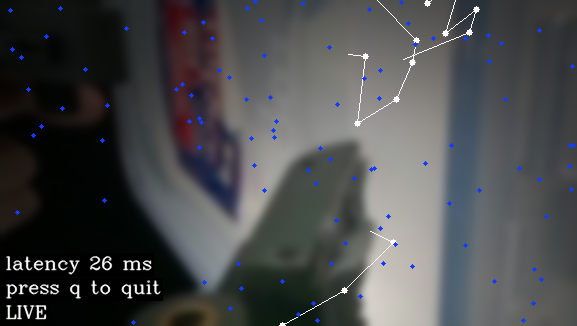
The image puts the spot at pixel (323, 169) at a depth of 9.4 cm.
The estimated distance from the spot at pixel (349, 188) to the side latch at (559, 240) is 2.9 cm.
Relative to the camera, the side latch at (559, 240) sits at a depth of 8.9 cm.
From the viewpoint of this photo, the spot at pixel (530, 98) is 8.0 cm away.
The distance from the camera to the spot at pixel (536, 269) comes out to 8.9 cm.
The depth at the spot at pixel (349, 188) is 9.2 cm.
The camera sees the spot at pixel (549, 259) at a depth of 8.9 cm.
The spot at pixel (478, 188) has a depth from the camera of 8.2 cm.
